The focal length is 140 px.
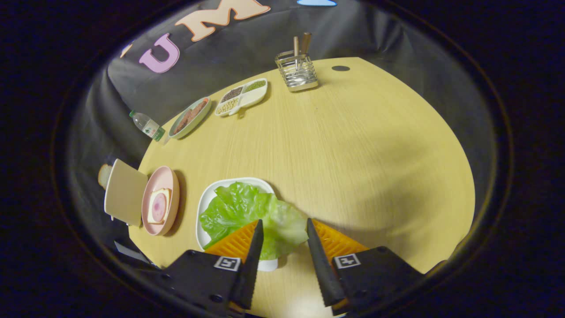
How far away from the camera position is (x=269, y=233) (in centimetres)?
14.4

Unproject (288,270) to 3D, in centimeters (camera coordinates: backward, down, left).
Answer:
(-13.3, 15.1, -0.2)

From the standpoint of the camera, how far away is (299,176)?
0.197m

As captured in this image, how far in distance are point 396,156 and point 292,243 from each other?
18.9 cm

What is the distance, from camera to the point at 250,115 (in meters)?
0.312

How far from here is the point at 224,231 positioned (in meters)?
0.156

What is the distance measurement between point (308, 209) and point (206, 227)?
0.467ft

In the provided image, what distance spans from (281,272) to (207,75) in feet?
2.755

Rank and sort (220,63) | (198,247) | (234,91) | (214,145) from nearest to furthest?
(198,247), (214,145), (234,91), (220,63)

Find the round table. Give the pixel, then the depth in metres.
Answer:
[353,145], 0.194 metres

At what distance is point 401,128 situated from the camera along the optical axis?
0.179 m

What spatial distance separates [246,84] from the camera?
1.305 feet

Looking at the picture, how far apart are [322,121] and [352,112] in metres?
0.060

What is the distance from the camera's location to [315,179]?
0.614 ft

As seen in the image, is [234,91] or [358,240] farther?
[234,91]

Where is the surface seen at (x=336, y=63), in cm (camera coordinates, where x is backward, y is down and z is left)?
(-36.0, -40.4, -17.3)

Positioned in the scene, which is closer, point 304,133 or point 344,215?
point 344,215

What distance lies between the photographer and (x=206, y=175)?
0.257 m
